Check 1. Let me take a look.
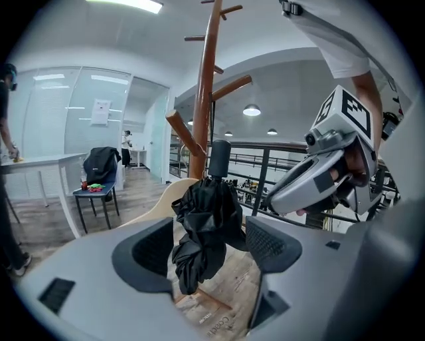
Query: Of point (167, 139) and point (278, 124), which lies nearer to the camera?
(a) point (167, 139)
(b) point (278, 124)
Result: (a) point (167, 139)
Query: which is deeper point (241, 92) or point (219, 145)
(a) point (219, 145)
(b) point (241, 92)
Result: (b) point (241, 92)
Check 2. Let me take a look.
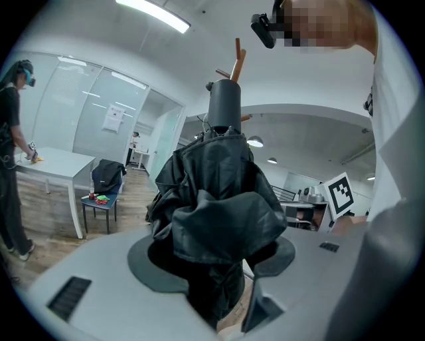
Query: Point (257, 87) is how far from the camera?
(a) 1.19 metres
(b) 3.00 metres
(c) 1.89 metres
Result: (a) 1.19 metres
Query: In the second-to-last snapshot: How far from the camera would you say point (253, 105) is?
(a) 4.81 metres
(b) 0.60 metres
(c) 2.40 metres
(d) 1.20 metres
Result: (c) 2.40 metres
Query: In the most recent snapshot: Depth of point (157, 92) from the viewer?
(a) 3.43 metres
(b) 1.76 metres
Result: (b) 1.76 metres
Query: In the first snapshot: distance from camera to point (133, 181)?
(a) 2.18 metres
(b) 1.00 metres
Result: (a) 2.18 metres
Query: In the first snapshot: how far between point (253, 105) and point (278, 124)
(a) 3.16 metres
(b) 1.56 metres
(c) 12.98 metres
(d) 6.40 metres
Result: (a) 3.16 metres
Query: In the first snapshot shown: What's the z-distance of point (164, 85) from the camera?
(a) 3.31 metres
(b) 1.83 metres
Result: (b) 1.83 metres
